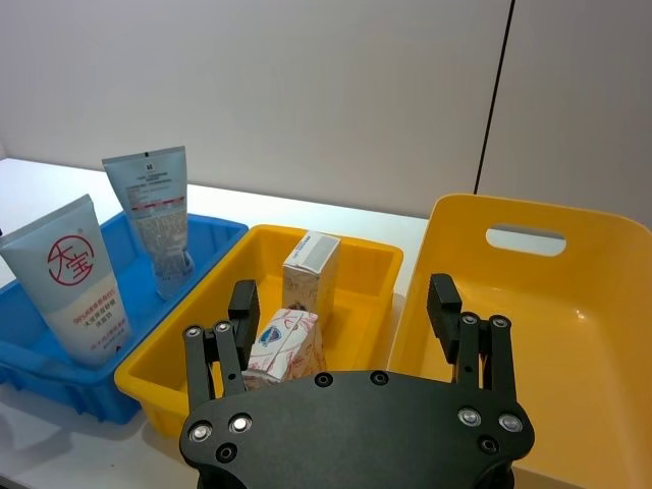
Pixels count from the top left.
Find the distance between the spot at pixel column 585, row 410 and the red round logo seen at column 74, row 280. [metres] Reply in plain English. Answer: About 0.432 metres apart.
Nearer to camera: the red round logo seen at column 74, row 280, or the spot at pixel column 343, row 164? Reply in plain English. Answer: the red round logo seen at column 74, row 280
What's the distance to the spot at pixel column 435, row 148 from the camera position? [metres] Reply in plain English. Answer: Estimated at 0.528 metres.
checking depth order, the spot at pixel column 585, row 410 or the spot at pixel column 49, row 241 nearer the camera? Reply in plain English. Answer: That would be the spot at pixel column 49, row 241.
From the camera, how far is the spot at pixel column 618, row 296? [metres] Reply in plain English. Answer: I'd estimate 0.389 metres.
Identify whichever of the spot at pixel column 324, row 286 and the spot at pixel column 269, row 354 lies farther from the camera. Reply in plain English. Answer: The farther one is the spot at pixel column 324, row 286.
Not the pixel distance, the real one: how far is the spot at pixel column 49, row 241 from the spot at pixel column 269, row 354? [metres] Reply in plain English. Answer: Just about 0.171 metres.
